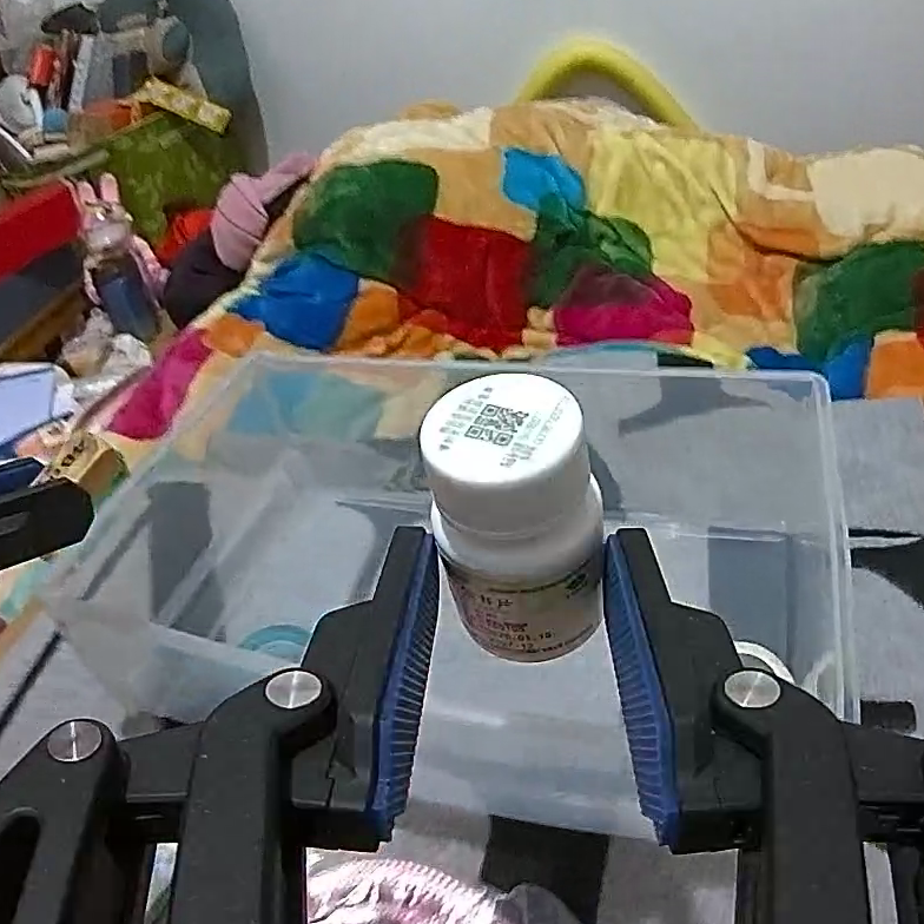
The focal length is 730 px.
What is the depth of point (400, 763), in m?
0.07
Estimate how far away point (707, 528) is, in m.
0.30
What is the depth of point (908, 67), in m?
1.35
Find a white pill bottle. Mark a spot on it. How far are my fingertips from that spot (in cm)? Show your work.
Where the fingertips would meet: pixel (515, 574), depth ≈ 12.9 cm
White pill bottle: pixel (516, 523), depth ≈ 10.2 cm
Ahead = object depth - fingertip depth = 10.2 - 12.9 = -2.7 cm
Right of the fingertips ≈ 0.0 cm
Down from the fingertips ≈ -1.5 cm
Straight-line distance = √(ahead² + right² + down²) = √((-2.7)² + 0.0² + (-1.5)²) = 3.1 cm
